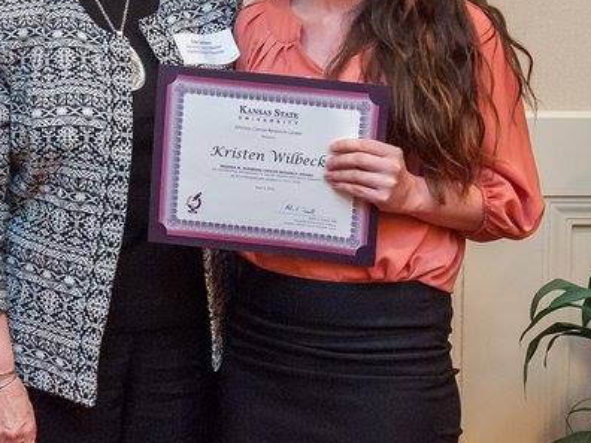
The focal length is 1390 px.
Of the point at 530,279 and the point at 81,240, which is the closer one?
the point at 81,240

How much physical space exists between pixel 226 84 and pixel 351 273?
30 cm

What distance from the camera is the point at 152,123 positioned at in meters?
1.83

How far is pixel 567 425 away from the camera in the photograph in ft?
8.85

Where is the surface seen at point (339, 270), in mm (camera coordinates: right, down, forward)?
(57, 64, 1823)

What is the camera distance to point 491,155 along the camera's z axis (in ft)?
6.06

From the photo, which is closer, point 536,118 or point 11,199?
point 11,199

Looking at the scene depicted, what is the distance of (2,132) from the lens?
1.81 meters

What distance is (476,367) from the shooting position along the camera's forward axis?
2687mm

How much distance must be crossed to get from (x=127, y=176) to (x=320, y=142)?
0.26 m

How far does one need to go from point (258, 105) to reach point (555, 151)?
1030 mm

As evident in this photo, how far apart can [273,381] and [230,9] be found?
0.52 meters

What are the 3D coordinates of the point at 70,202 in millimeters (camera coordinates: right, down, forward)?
(-293, -25, 1805)

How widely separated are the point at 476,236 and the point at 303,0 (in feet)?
1.31

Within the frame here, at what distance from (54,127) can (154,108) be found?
0.44 feet

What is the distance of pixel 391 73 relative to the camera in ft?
5.83

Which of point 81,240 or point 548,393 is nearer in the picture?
point 81,240

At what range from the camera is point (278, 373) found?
1844 mm

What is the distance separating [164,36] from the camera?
73.1 inches

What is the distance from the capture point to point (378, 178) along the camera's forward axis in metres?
1.74

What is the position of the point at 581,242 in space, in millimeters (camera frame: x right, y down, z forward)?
(538, 39, 2677)
